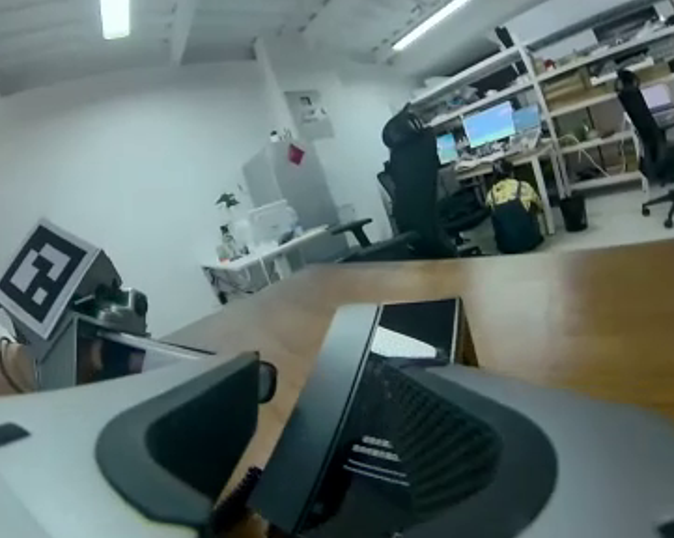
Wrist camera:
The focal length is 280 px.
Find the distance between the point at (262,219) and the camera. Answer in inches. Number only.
65.6
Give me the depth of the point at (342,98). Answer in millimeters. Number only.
2975
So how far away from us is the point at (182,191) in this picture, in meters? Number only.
2.201
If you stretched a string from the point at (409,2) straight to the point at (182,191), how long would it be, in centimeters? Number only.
340.1
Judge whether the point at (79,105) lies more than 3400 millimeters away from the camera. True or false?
False
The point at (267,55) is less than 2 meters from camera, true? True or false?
False
